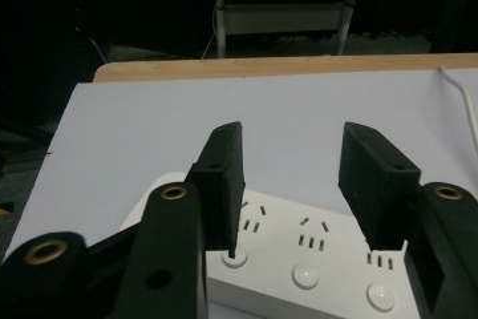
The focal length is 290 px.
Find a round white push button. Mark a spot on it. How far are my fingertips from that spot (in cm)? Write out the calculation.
Where the fingertips would meet: at (298, 164), depth ≈ 11.2 cm
Round white push button: at (304, 274), depth ≈ 16.6 cm
Forward = object depth − fingertip depth = 16.6 − 11.2 = 5.4 cm
Right of the fingertips ≈ 0.9 cm
Down from the fingertips ≈ 6.4 cm
Straight-line distance = √(forward² + right² + down²) = √(5.4² + 0.9² + 6.4²) = 8.4 cm
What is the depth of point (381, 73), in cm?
44.1
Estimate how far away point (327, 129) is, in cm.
32.3
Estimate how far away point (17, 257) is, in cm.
5.7
